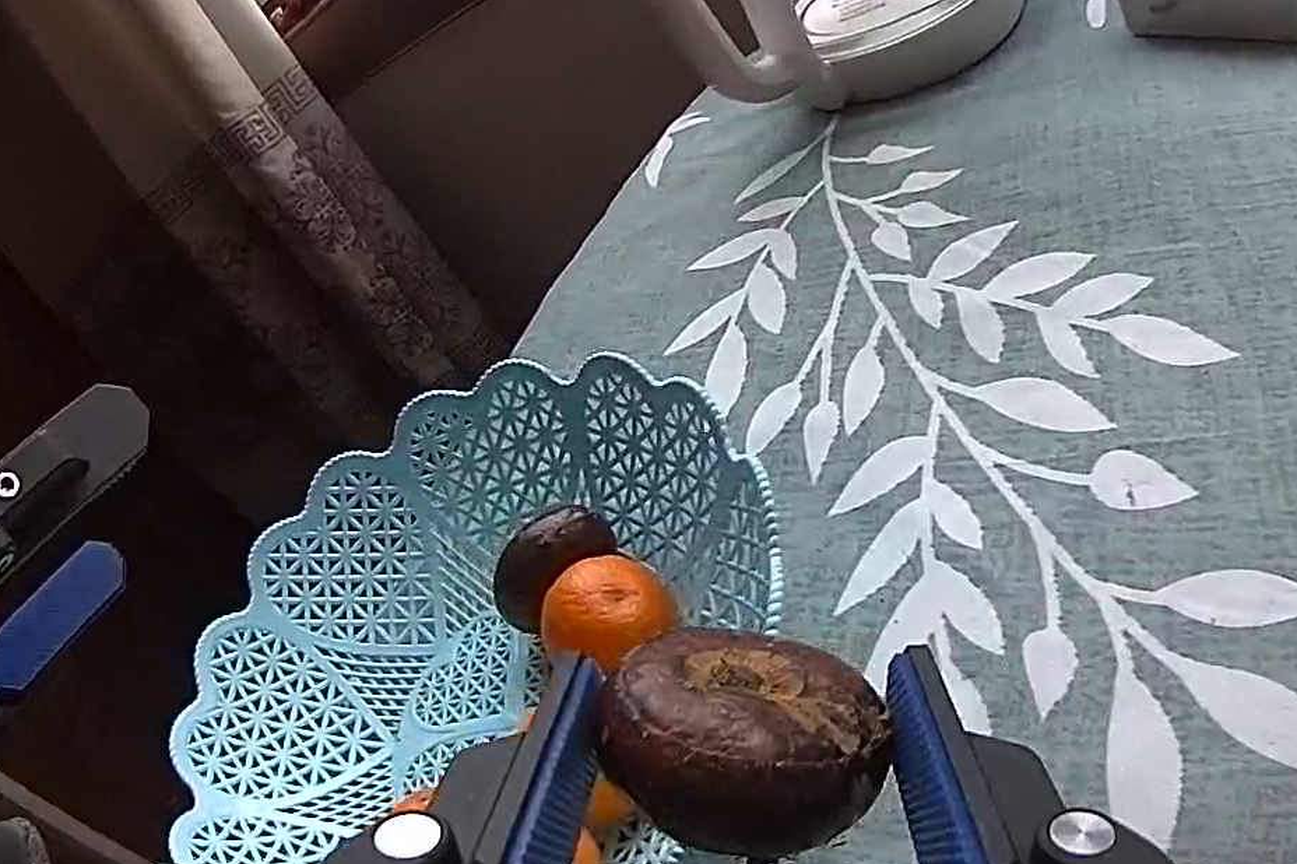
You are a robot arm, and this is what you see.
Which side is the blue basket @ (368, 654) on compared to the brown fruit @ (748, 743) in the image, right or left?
left

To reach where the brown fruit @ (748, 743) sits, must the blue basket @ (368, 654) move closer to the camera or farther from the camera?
closer

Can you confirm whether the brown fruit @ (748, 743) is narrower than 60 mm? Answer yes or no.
yes

